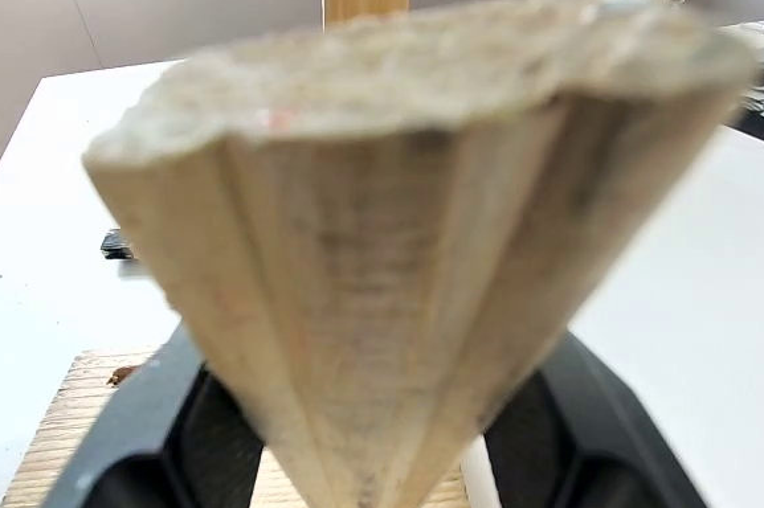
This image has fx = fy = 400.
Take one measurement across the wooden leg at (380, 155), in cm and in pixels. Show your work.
Actual span ≈ 5.5 cm
Opposite edges: (244, 41), (572, 316)
Span in pixels = √((572 − 244)² + (316 − 41)²) = 428 px
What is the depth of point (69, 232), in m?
0.395
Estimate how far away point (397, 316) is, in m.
0.051
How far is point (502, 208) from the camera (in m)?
0.043
